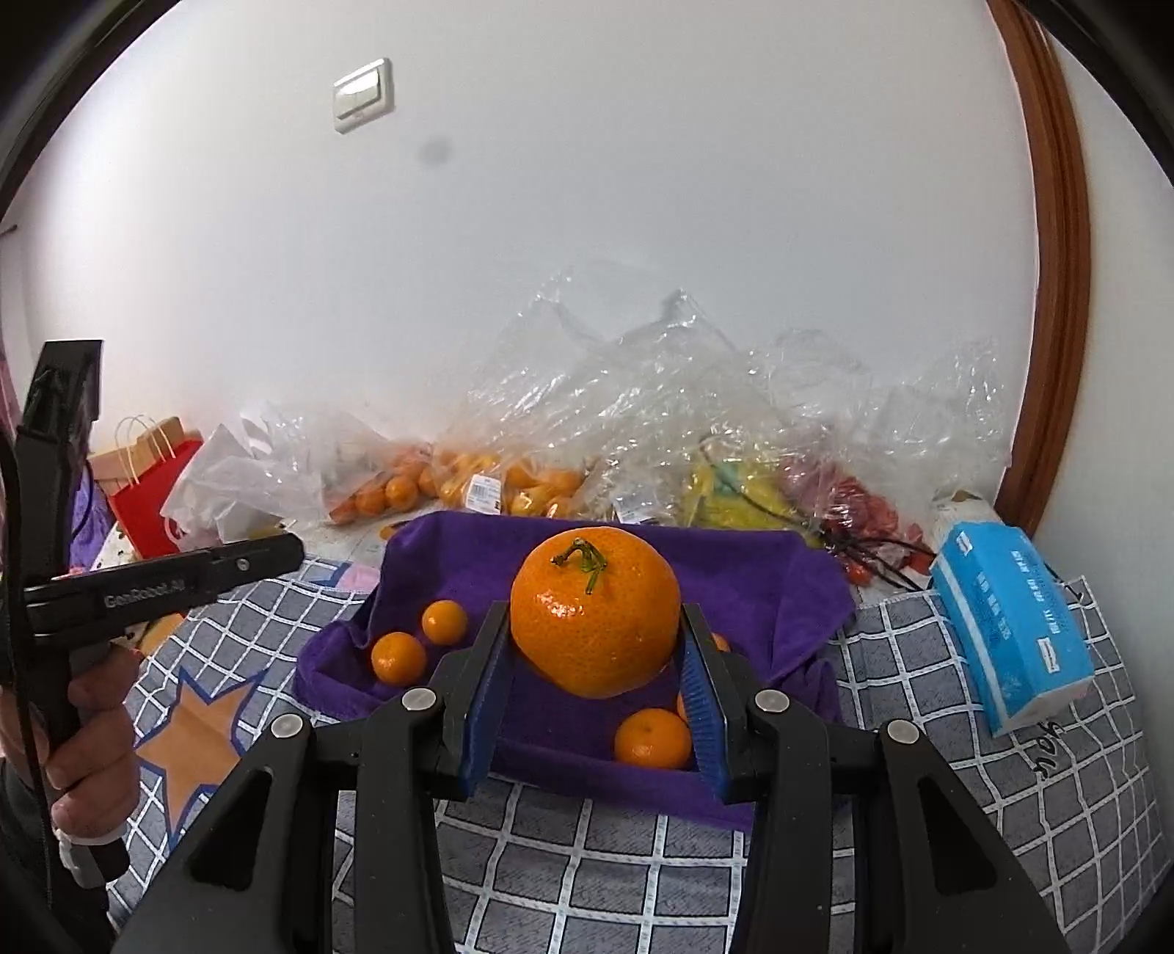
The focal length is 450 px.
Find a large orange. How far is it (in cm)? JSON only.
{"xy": [593, 597], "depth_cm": 10.0}
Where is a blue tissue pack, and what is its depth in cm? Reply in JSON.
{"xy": [972, 574], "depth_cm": 23.5}
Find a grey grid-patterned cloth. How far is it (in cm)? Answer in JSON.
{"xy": [544, 872], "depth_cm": 17.7}
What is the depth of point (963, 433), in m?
0.319
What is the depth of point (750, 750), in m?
0.068
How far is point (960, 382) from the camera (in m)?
0.309
